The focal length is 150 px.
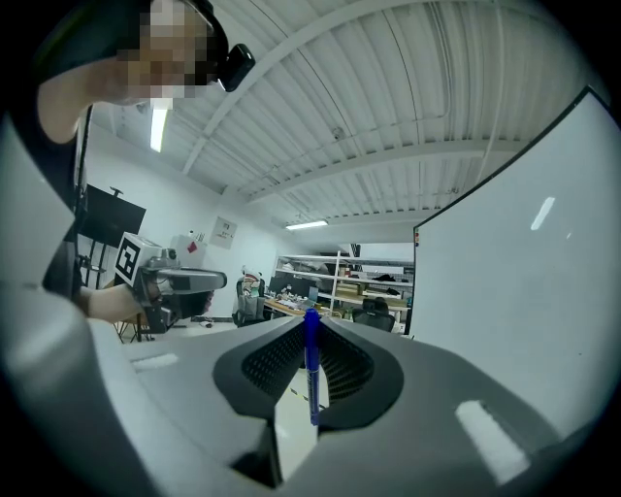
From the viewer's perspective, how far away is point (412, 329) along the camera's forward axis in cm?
73.8

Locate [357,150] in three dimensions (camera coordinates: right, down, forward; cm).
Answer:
(57.4, -122.5, 165.1)

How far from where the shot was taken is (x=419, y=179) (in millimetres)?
1775

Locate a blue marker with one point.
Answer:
(312, 373)

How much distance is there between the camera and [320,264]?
17.053ft

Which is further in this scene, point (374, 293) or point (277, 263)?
point (277, 263)

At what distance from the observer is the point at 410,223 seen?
2.945 meters

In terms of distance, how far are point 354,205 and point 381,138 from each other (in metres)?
1.577

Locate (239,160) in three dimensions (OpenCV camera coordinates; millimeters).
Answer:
(-1208, -1414, 2076)

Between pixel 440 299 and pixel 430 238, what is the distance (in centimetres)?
36.0

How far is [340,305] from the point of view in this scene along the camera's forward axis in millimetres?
3267

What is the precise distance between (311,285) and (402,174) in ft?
7.977

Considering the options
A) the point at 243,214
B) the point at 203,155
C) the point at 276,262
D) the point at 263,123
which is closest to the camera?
the point at 263,123

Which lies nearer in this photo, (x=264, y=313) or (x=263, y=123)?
(x=263, y=123)

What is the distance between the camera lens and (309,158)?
6.386 feet

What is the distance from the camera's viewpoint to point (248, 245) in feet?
10.810

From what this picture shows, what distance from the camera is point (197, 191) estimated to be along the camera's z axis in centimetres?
246.0

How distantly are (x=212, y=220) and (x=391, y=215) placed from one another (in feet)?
11.998
